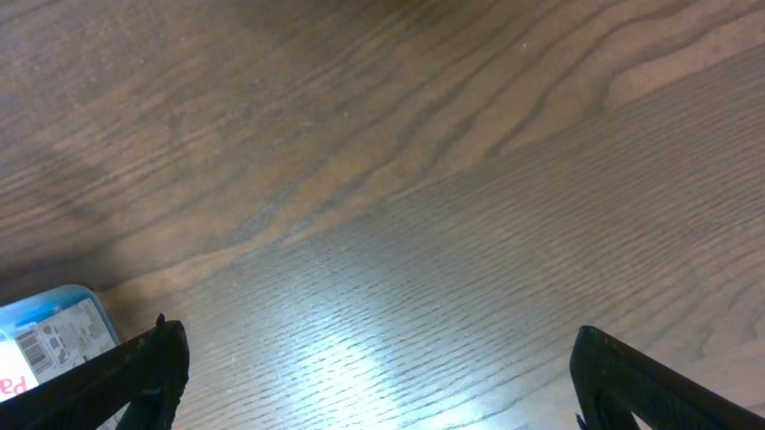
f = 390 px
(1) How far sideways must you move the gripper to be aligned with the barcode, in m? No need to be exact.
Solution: The horizontal offset in the image from the tool tip to the barcode is 0.19m left.
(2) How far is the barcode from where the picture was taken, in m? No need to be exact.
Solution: Measured from the camera, the barcode is 0.21m away.
